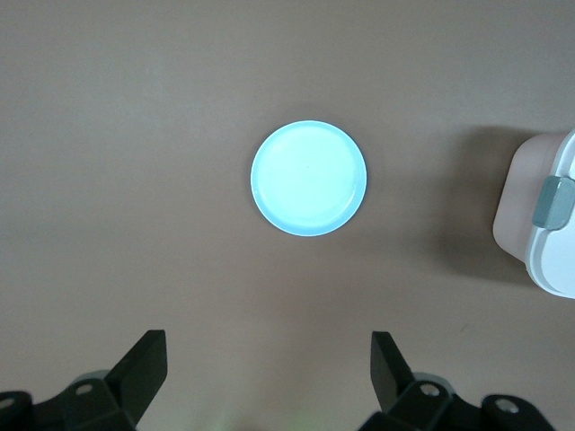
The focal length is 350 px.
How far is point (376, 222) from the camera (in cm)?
59.0
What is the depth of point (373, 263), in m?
0.606
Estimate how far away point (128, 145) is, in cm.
57.1
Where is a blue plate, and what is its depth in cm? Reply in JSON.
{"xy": [308, 168], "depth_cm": 56.7}
